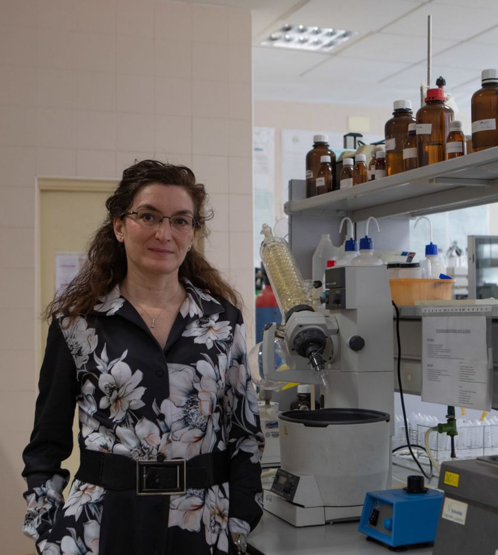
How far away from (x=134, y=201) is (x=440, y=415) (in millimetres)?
1700

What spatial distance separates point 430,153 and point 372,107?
425 centimetres

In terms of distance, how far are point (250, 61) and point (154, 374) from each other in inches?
119

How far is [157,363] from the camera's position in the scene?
1.50 m

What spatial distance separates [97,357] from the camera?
1.51m

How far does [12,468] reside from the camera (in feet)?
12.1

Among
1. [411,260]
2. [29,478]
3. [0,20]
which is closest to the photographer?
[29,478]

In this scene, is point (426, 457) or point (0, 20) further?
point (0, 20)

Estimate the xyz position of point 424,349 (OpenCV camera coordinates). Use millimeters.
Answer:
(439, 180, 1837)

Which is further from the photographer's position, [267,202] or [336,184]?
[267,202]

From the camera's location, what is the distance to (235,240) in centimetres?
410

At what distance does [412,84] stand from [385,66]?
0.52 meters

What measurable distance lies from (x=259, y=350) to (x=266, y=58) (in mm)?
3081

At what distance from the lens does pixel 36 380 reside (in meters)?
3.73

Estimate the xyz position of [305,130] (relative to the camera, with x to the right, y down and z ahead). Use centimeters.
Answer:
(44, -116, 581)

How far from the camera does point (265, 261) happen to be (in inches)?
95.4

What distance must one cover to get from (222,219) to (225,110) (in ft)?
2.01

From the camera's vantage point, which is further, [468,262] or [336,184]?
[468,262]

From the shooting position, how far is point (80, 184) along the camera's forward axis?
12.7 ft

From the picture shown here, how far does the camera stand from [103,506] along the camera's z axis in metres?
1.45

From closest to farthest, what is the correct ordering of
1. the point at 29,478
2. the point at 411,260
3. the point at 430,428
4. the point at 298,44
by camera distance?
the point at 29,478 → the point at 430,428 → the point at 411,260 → the point at 298,44

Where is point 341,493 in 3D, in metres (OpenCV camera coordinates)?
(0.21, 0.49, 1.68)

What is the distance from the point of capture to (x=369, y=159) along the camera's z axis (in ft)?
7.84
